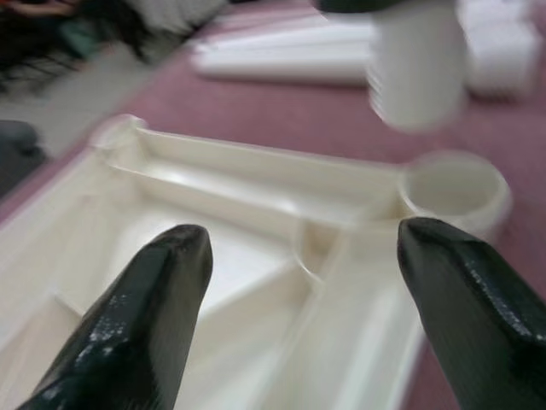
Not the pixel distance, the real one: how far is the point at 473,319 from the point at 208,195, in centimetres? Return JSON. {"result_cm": 22.3}
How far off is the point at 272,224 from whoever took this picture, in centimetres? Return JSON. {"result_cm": 23.9}
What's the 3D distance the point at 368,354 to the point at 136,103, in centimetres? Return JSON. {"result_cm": 49.7}
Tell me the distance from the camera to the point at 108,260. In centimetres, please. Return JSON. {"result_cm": 28.6}
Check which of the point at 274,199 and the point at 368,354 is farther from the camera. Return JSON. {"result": "point at 274,199"}
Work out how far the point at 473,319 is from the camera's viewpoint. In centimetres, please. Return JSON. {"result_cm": 6.5}
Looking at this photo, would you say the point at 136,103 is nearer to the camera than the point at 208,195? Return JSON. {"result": false}
